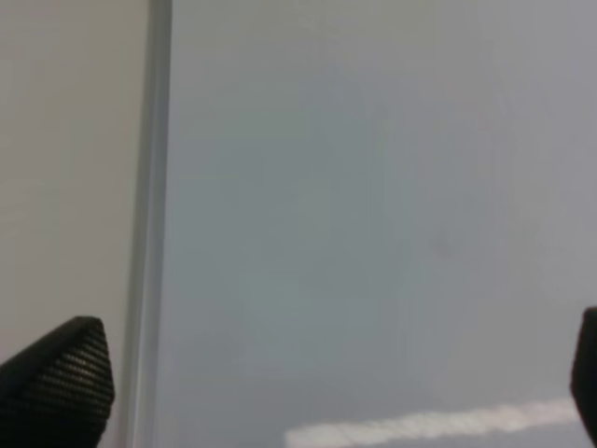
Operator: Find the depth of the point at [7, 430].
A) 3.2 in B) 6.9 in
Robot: A) 3.2 in
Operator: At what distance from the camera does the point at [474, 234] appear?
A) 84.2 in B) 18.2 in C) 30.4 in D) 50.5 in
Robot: B) 18.2 in
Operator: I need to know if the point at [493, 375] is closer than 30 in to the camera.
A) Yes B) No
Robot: A) Yes
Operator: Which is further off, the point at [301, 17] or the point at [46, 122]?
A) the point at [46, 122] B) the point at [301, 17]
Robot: B) the point at [301, 17]
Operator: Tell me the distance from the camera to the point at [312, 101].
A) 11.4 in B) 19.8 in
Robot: B) 19.8 in
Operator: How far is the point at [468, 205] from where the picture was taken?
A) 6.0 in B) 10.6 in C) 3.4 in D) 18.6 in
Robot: D) 18.6 in
